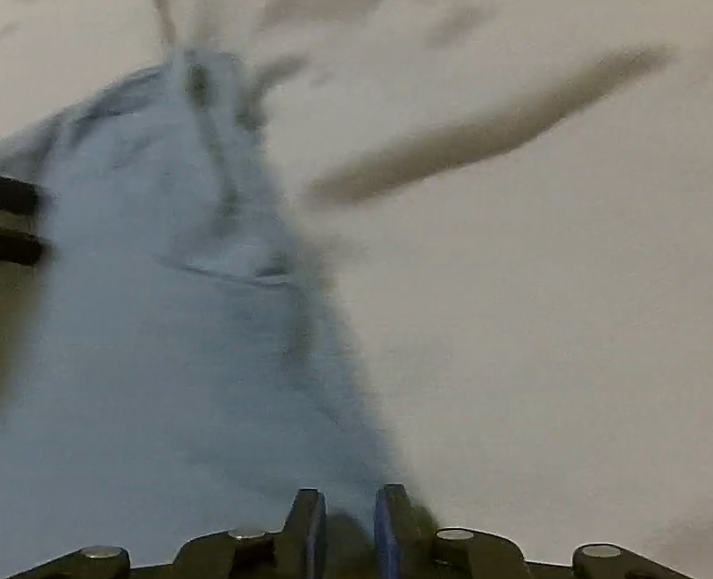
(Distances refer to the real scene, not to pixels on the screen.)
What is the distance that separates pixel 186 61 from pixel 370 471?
0.234 metres

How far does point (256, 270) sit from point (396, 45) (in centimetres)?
11.2

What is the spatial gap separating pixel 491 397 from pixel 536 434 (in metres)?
0.017

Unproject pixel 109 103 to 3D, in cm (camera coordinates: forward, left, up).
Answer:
(31.5, 12.5, 9.7)

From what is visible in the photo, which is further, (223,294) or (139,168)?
(139,168)

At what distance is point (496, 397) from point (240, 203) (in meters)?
0.125

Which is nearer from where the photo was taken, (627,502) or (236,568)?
(236,568)

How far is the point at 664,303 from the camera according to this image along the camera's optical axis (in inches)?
6.34

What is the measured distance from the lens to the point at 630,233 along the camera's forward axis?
175mm

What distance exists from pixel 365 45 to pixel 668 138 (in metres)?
0.139

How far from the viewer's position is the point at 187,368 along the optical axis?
0.213m

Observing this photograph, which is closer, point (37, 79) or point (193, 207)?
point (193, 207)

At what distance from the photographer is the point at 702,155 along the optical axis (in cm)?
17.7

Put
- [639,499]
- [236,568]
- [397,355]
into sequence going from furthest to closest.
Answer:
[397,355] → [639,499] → [236,568]

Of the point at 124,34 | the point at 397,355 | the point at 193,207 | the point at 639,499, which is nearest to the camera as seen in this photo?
the point at 639,499

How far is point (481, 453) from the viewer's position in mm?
162

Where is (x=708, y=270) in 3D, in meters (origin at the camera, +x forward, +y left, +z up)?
(0.159, -0.093, 0.007)

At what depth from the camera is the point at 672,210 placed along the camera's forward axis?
17.3cm

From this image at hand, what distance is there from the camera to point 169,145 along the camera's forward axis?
279 millimetres

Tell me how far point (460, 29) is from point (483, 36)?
0.040 feet

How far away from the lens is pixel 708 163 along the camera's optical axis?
174 mm

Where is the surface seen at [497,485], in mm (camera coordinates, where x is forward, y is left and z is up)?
(156, -35, -47)

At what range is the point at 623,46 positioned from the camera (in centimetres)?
20.8
